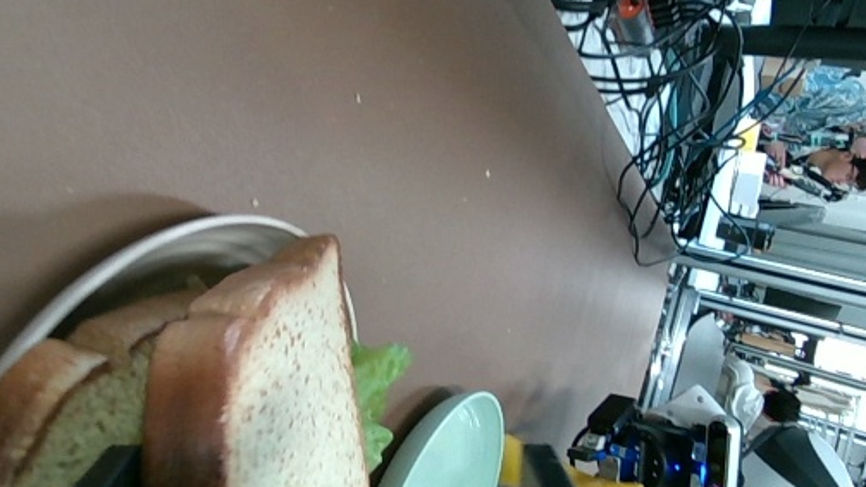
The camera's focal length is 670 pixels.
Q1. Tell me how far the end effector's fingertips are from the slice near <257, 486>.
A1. My estimate: 0.020 meters.

